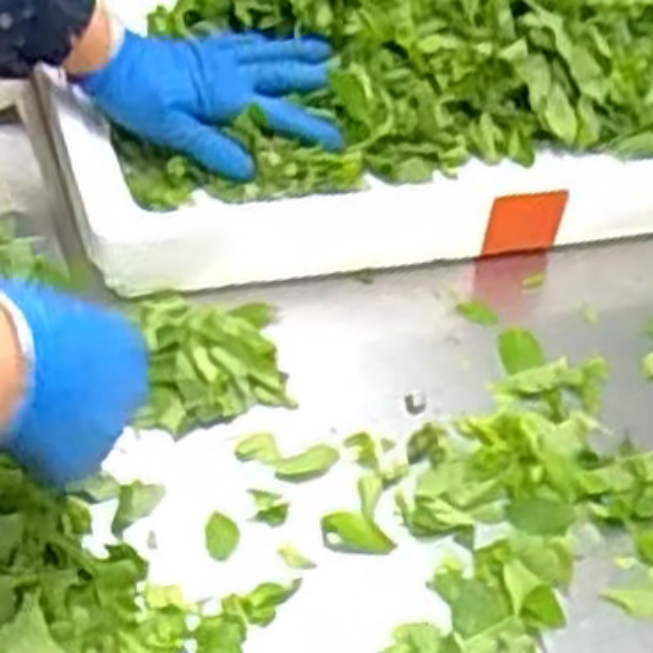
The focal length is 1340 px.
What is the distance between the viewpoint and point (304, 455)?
0.766m

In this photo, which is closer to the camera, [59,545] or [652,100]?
[59,545]

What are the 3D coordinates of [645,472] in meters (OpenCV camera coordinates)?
(0.183, 0.085, 0.772)

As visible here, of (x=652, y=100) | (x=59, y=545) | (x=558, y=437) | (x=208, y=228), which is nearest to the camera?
(x=59, y=545)

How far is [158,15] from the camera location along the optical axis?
3.300 ft

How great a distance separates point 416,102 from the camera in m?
0.938

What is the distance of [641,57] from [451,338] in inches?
10.99

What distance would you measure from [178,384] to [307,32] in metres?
0.305

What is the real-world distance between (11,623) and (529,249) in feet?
1.499

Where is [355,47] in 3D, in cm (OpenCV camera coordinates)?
(2.0, -19.0, 95.1)

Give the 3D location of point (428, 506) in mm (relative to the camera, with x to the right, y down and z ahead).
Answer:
(57, 100, 742)

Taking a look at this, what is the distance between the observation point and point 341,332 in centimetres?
85.8

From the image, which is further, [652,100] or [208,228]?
[652,100]

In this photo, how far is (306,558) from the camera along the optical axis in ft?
2.316

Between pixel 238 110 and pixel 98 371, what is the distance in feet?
1.197

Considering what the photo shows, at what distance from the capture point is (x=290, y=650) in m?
0.657

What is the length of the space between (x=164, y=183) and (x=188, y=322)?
0.391 feet

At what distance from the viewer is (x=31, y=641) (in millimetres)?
609

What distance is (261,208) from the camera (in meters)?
0.885

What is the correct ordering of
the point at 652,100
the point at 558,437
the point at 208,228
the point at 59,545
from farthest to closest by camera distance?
1. the point at 652,100
2. the point at 208,228
3. the point at 558,437
4. the point at 59,545

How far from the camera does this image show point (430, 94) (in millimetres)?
945

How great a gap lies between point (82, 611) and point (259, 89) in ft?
1.361
